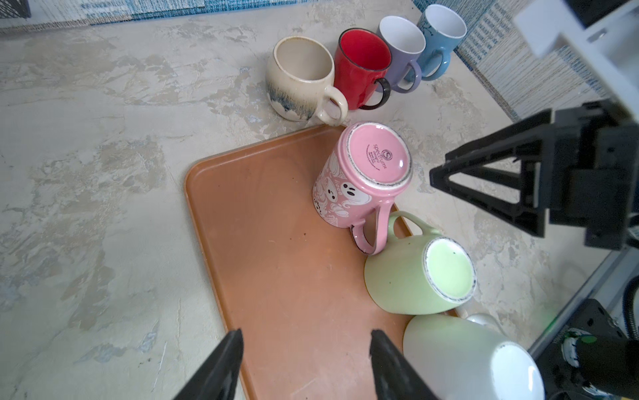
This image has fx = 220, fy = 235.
Of the handle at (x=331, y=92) and the pink ghost-print mug at (x=367, y=172), which one is closer to the gripper's fingertips?
pink ghost-print mug
If the pink ghost-print mug at (x=367, y=172) were slid to the red mug at (x=362, y=53), which way would it move in the image, down or up?
up
Does sliding the red mug at (x=362, y=53) across to the pink ghost-print mug at (x=367, y=172) bring it closer to the camera or take it farther from the camera?
closer
So in this frame, is the gripper off to the right or the left of the red mug at (x=362, y=53)?
left
